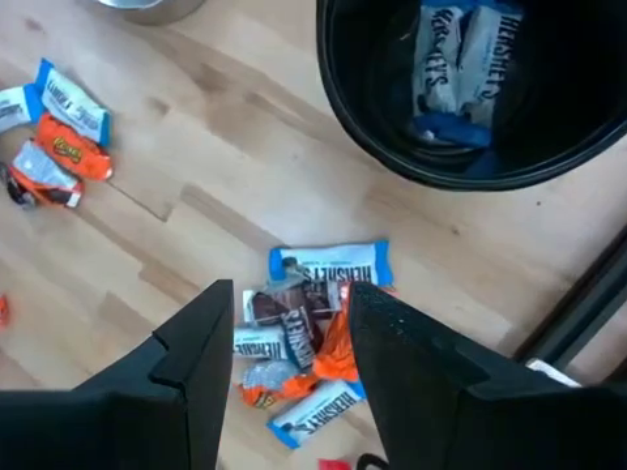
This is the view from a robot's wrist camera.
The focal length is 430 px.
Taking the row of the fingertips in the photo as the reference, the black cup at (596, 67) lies above it.
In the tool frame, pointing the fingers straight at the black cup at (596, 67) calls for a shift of 18.0 centimeters right and 6.0 centimeters up.
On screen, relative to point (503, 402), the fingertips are higher.
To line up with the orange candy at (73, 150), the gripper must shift left.
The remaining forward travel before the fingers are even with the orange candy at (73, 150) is 27.0 centimeters.
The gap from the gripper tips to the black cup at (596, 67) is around 25.1 centimeters.
